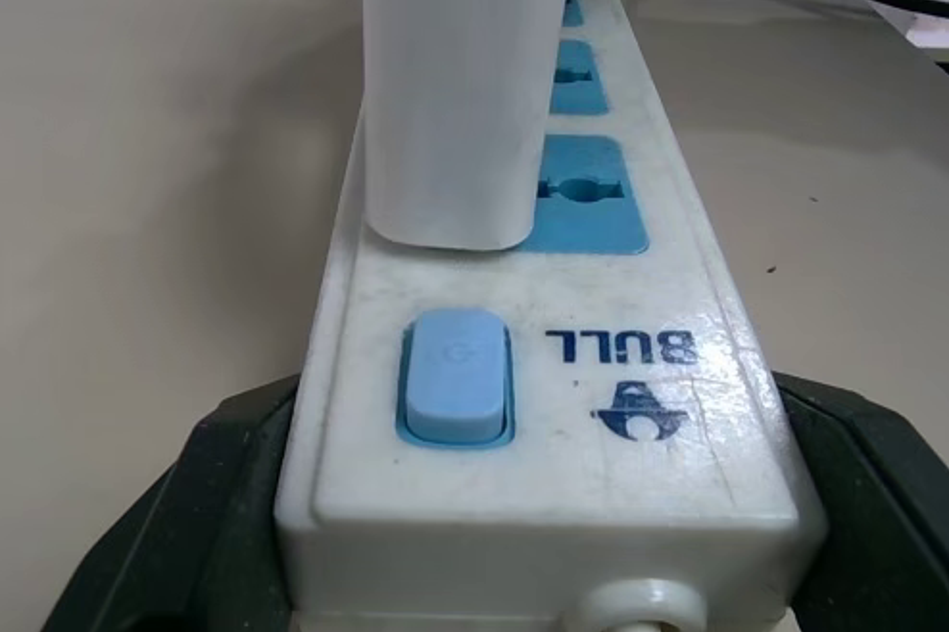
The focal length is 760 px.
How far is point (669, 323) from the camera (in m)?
0.096
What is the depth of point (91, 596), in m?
0.063
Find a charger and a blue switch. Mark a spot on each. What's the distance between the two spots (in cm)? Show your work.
Charger: pixel (458, 56), depth: about 8.5 cm
Blue switch: pixel (454, 377), depth: about 8.4 cm
Gap across the image: about 3.6 cm
Depth gap = 8.5 - 8.4 = 0.1 cm
Straight-line distance = sqrt(gap across the image^2 + depth gap^2) = sqrt(3.6^2 + 0.1^2) = 3.6 cm
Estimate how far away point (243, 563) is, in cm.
7.0
